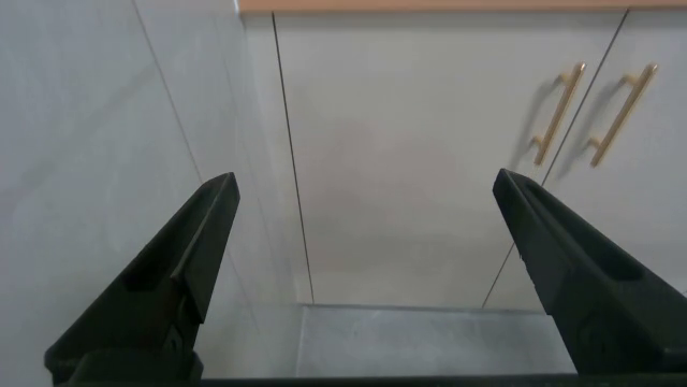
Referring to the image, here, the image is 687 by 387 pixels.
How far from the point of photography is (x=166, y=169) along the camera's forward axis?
0.842 ft

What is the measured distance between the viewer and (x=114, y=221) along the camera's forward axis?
20.8 centimetres

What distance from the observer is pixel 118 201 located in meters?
0.212

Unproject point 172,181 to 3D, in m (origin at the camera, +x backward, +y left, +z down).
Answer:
(-0.265, 0.131, -0.013)

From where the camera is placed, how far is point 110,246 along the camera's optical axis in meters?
0.206

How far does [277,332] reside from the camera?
0.614m

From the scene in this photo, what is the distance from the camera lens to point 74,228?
18.3 cm

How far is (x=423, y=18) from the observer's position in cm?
34.2

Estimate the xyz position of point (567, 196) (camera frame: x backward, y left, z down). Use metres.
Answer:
(-0.495, -0.318, -0.004)

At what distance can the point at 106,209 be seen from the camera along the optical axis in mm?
203

